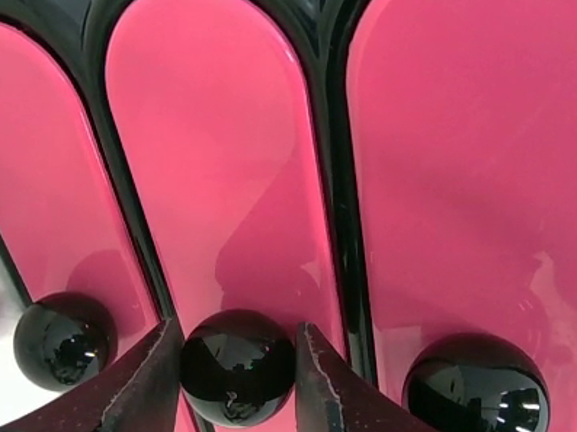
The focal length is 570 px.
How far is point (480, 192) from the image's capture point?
115 millimetres

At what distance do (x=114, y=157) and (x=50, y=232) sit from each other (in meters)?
0.04

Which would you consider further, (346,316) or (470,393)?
(346,316)

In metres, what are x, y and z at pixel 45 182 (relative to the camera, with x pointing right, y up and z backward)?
(-0.067, 0.009, -0.156)

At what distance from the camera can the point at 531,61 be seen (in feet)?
0.33

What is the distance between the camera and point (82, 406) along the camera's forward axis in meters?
0.08

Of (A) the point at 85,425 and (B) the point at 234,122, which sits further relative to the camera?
(B) the point at 234,122

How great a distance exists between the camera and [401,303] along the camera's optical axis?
13.4 cm

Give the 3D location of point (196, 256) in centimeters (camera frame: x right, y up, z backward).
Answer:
(-2.4, -1.1, -14.8)

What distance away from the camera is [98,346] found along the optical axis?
6.52 inches

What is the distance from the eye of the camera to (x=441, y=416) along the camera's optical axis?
0.12 meters

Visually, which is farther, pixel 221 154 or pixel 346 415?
pixel 221 154

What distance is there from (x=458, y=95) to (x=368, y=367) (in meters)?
0.07

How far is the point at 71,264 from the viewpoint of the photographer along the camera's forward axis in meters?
0.17

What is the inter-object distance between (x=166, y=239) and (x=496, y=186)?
82 millimetres

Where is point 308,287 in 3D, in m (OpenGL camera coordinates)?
(0.005, -0.018, -0.140)

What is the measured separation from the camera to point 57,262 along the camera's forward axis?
17.2 centimetres

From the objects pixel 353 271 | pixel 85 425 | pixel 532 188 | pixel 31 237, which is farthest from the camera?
pixel 31 237

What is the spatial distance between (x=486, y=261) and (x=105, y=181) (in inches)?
3.77

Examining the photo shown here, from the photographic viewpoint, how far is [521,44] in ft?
0.33

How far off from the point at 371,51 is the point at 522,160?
1.37 inches

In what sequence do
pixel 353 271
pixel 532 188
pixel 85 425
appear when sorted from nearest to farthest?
1. pixel 85 425
2. pixel 532 188
3. pixel 353 271

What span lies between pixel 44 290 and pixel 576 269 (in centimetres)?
15.3
